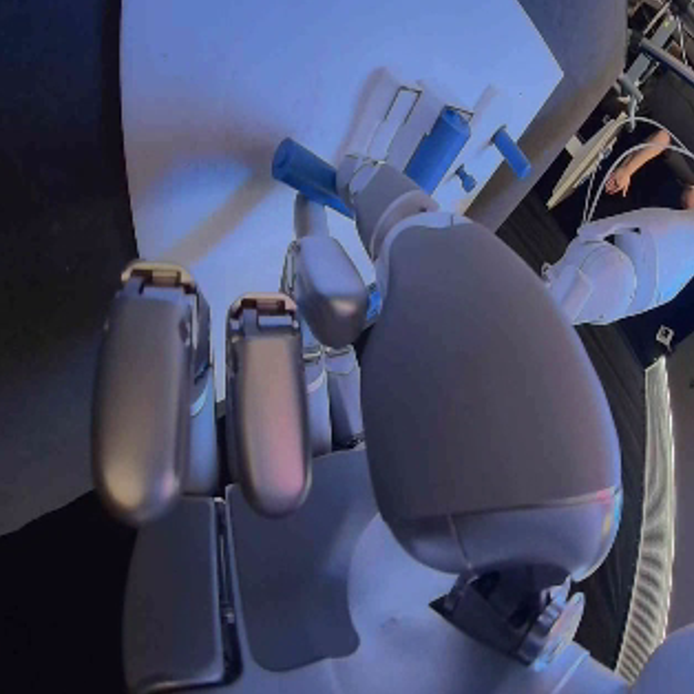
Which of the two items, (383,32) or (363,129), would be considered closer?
(383,32)

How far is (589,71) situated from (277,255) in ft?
1.549

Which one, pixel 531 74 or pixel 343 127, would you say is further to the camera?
pixel 531 74

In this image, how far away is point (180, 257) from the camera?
0.443 ft

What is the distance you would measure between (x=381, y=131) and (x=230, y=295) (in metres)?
0.126

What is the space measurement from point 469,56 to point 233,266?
0.180 meters

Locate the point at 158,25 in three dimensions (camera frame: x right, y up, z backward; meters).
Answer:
(-0.059, 0.070, -0.055)

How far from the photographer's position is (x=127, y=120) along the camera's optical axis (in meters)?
0.071

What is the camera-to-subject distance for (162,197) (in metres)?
0.104

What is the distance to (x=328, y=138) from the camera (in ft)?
0.439

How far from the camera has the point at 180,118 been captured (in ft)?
0.273

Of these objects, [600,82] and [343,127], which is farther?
[600,82]

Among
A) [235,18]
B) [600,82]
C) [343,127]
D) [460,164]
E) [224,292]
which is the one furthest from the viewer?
[600,82]

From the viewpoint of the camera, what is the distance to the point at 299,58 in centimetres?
9.1

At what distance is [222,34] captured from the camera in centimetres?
6.9

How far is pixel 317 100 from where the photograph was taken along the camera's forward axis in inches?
4.40

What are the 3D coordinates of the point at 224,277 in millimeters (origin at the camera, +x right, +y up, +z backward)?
(-75, 32, -172)

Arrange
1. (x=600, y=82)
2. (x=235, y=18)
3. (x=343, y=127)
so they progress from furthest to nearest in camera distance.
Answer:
1. (x=600, y=82)
2. (x=343, y=127)
3. (x=235, y=18)

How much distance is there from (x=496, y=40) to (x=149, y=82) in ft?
0.650

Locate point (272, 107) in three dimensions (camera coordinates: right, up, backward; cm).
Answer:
(-3.2, 7.6, -10.2)

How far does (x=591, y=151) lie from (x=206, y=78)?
1.708 m

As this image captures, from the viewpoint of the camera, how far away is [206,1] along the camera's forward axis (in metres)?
0.058

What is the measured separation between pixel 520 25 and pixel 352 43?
144mm
